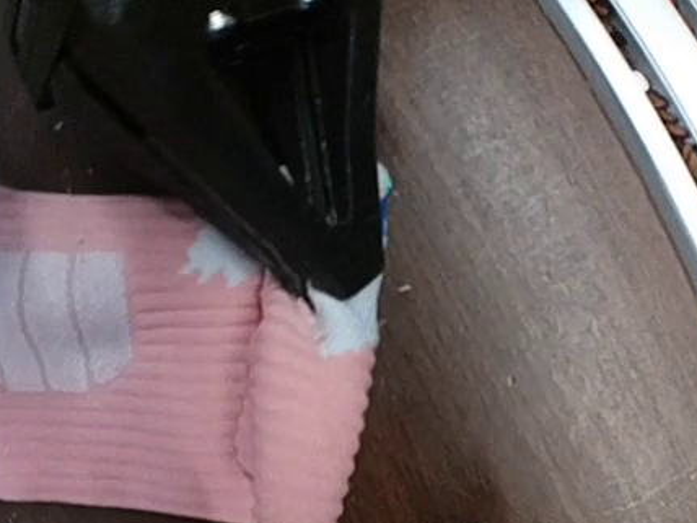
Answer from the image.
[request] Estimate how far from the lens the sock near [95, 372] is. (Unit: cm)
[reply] 13.6
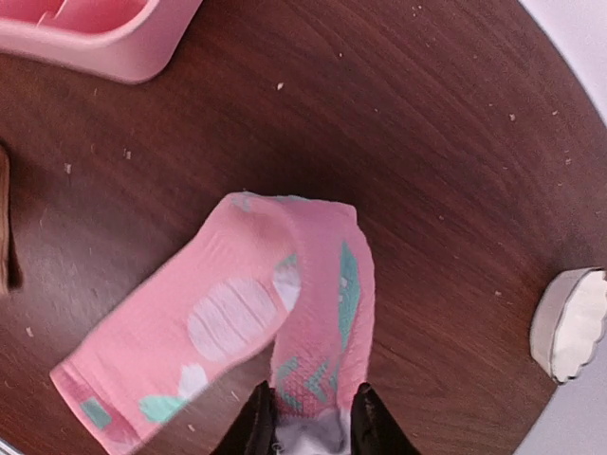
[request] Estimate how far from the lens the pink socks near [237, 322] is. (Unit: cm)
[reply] 19.1
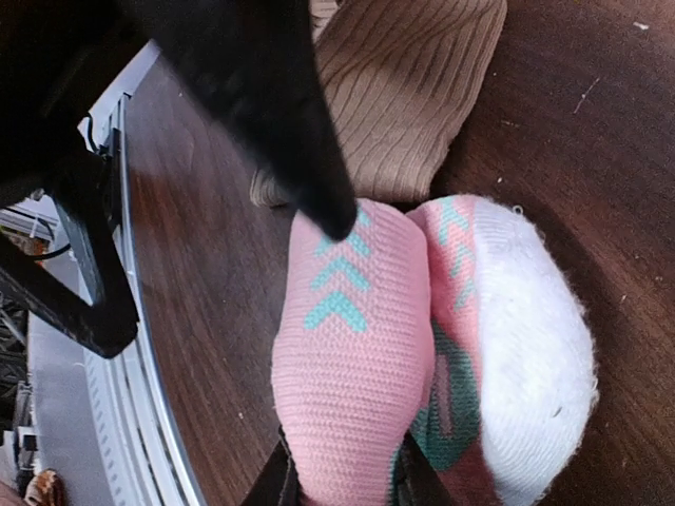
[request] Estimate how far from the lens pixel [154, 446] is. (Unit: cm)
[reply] 16.3
